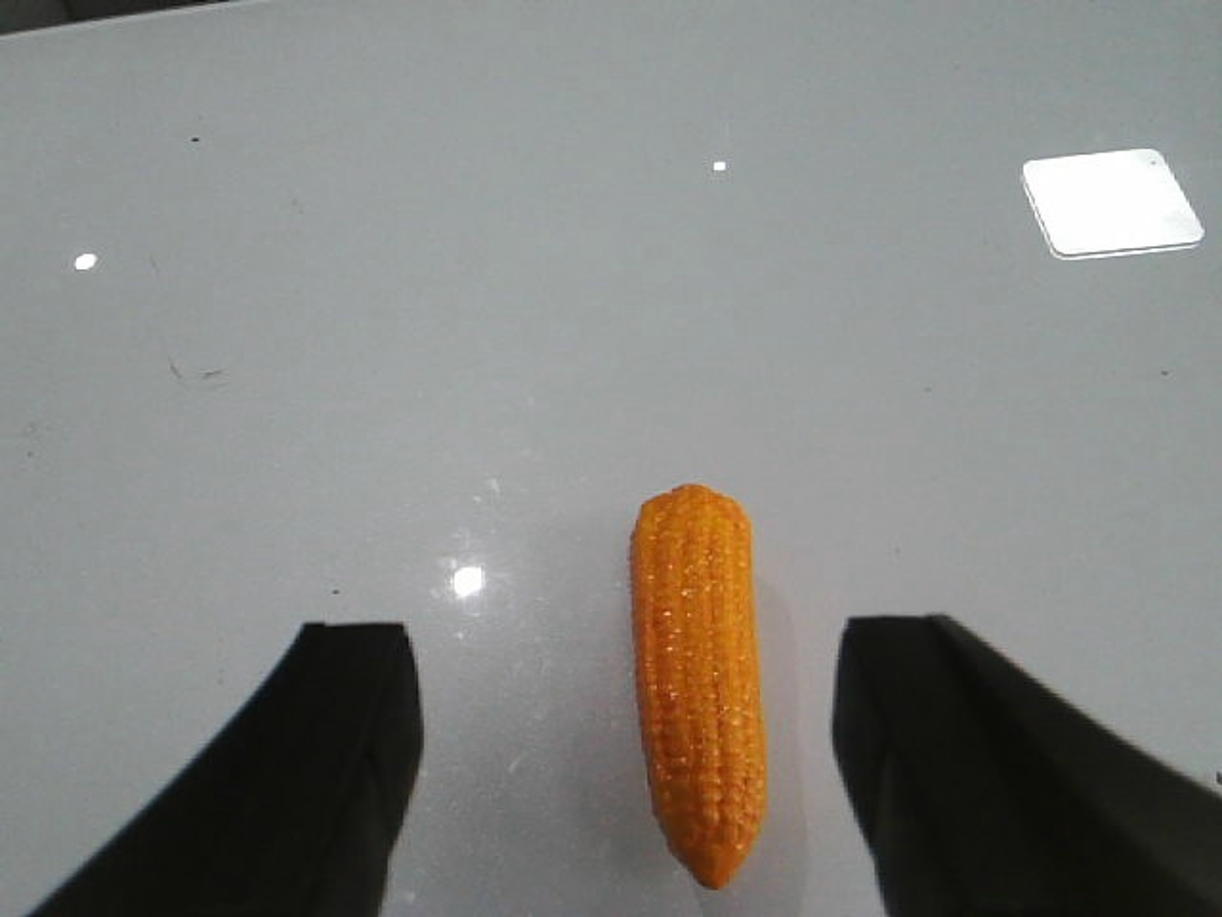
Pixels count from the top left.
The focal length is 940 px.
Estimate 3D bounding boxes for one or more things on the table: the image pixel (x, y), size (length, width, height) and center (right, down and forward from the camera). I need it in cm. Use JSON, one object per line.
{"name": "orange corn cob", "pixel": [697, 673], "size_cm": [13.0, 4.2, 4.5], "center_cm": [3.0, 7.7, 33.3]}

